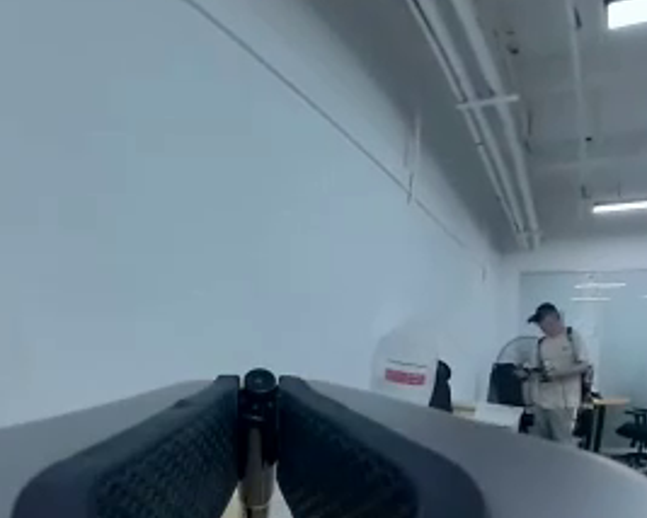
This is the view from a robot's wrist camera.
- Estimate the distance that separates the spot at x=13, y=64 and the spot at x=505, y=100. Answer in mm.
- approximately 2491 mm
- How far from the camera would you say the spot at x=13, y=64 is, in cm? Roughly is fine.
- approximately 53 cm
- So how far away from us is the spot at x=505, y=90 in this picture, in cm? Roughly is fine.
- approximately 214 cm
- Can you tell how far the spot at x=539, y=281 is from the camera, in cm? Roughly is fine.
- approximately 536 cm
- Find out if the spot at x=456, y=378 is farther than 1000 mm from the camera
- yes
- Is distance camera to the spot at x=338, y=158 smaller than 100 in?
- yes
